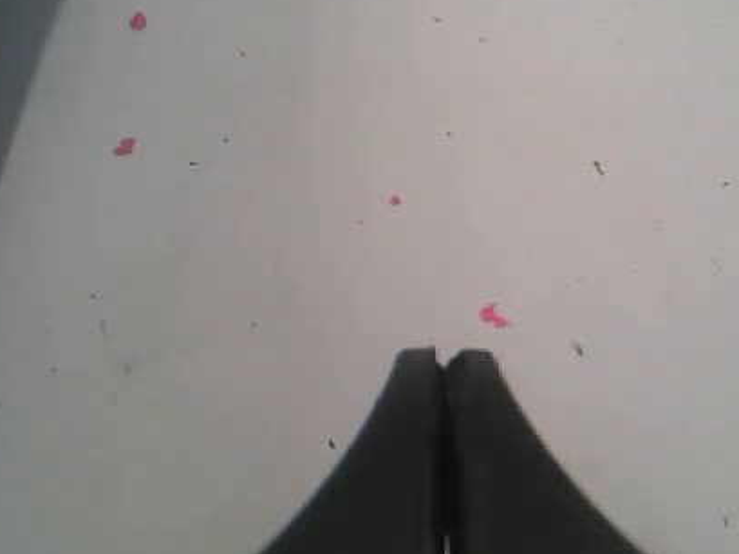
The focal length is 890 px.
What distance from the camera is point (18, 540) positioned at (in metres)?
0.245

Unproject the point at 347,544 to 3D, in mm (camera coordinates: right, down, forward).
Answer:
(-2, 22, 76)

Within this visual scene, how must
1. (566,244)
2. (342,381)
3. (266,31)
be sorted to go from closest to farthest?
(342,381)
(566,244)
(266,31)

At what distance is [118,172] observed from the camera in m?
0.319

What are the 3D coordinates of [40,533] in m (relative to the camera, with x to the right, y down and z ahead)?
(-0.084, 0.065, 0.245)

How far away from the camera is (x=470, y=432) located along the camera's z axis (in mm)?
94

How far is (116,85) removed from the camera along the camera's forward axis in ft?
1.137

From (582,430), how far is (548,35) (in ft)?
0.584

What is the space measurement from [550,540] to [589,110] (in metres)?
0.276

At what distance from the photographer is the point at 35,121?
33.7 centimetres

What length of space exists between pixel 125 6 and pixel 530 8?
0.172m

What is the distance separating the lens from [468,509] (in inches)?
3.26

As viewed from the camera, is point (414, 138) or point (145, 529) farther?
point (414, 138)

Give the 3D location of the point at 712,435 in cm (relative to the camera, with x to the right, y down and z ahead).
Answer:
(9.6, 4.4, 24.9)

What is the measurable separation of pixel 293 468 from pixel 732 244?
0.517 feet

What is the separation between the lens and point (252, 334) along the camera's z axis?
27.7 centimetres

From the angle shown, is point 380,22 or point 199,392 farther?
point 380,22

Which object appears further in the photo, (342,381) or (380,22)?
(380,22)

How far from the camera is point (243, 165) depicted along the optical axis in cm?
31.9

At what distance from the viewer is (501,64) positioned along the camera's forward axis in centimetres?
34.7

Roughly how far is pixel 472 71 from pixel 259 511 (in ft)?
0.616

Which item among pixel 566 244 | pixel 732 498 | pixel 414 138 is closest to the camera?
pixel 732 498

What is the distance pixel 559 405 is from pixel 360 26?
187mm
